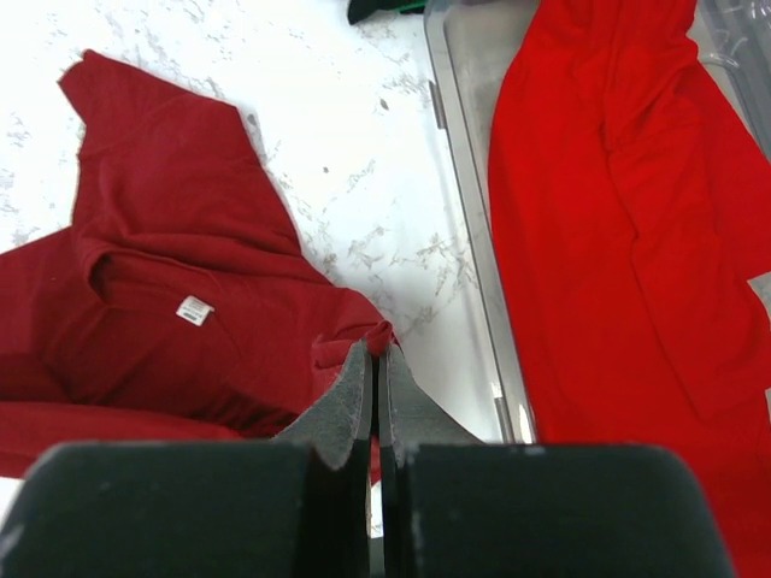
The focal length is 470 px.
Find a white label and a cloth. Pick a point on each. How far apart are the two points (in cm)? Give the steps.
White label: at (194, 310), depth: about 41.2 cm
Cloth: at (630, 195), depth: about 34.5 cm
Gap across the image: about 35.9 cm
Depth gap = 41.2 - 34.5 = 6.7 cm
Total distance = sqrt(gap across the image^2 + depth gap^2) = sqrt(35.9^2 + 6.7^2) = 36.5 cm
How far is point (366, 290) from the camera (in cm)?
40.0
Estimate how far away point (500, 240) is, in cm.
37.3
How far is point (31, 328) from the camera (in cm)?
44.3
